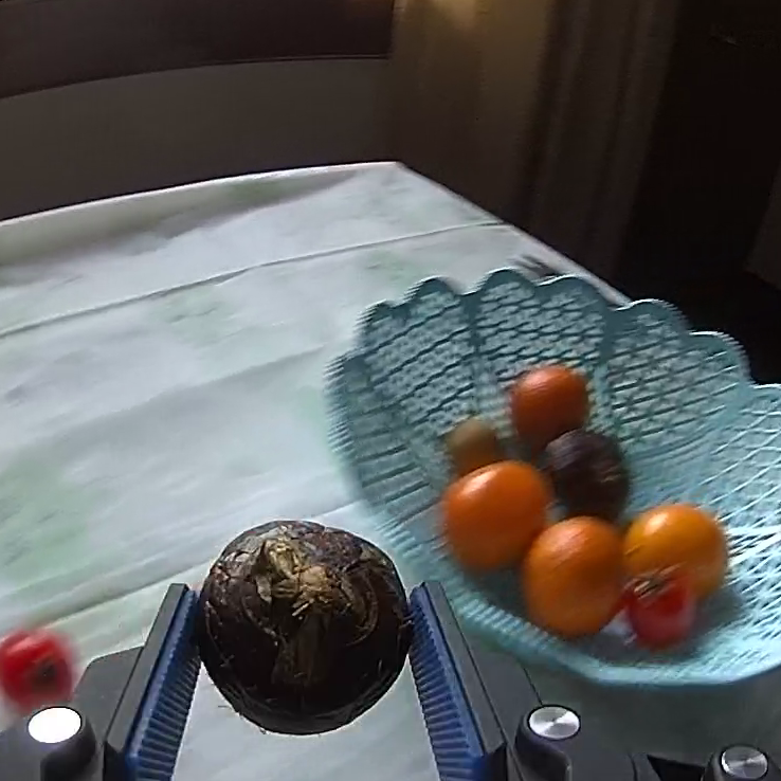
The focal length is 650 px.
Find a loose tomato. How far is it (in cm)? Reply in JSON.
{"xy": [32, 665], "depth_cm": 17.0}
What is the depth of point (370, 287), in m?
0.386
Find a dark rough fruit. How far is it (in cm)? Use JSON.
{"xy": [304, 628], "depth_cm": 10.2}
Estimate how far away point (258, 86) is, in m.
0.718
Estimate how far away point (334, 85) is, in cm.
76.9
